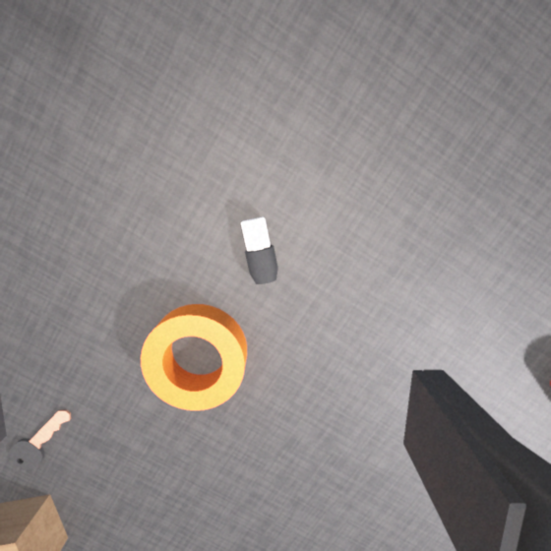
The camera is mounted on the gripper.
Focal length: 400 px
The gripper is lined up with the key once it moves 12.8 centimetres to the left and 10.5 centimetres down.
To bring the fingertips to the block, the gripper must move 12.5 centimetres to the left, 14.5 centimetres down and 10.4 centimetres forward.
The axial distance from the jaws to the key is 12.3 centimetres.
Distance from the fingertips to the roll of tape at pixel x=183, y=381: 13.0 centimetres.
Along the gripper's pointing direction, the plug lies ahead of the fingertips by 11.0 centimetres.
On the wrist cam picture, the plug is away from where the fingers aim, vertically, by 1.6 centimetres up.
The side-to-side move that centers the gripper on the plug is 1.0 centimetres to the right.
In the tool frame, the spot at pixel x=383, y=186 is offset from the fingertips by 7.4 centimetres to the right, 4.8 centimetres up and 12.2 centimetres forward.
